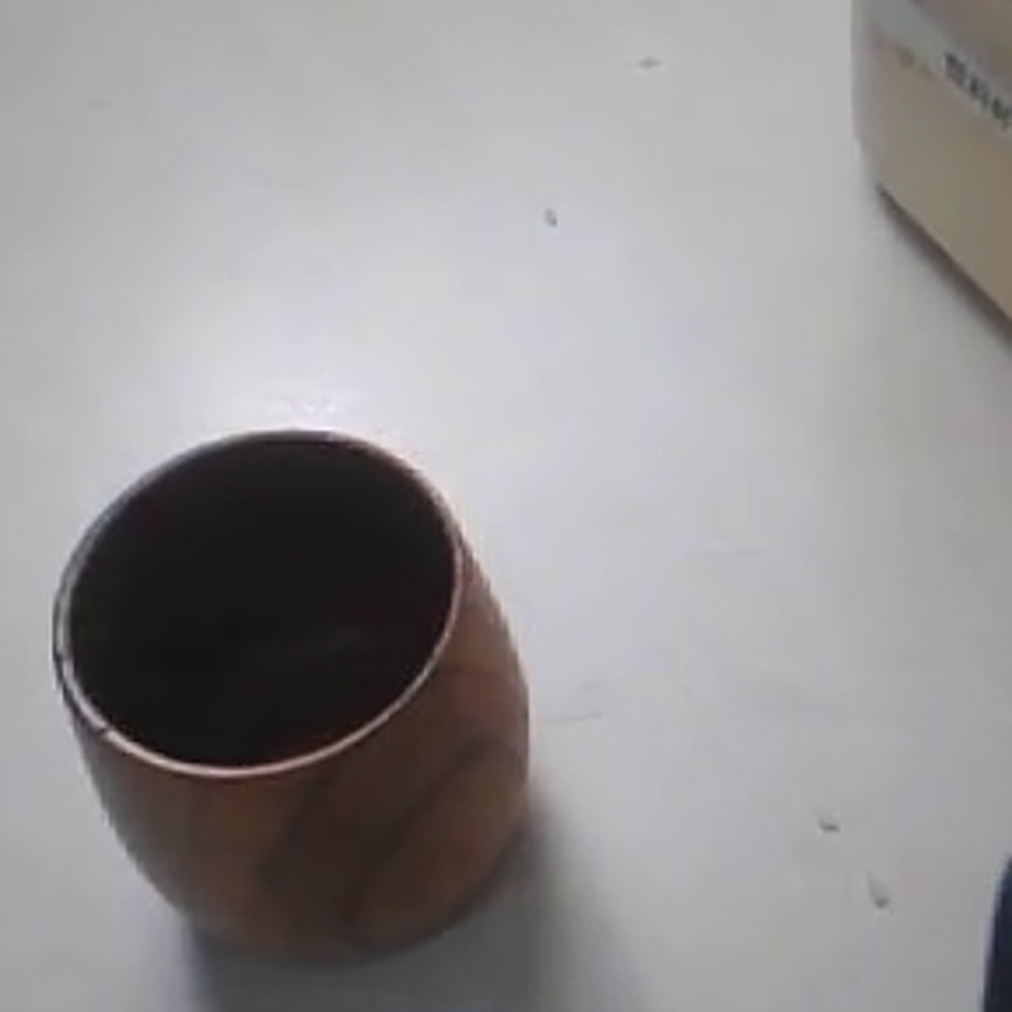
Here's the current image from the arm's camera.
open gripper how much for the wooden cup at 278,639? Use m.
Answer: It's about 0.070 meters across.
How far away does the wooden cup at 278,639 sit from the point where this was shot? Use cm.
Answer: Its depth is about 31.2 centimeters.
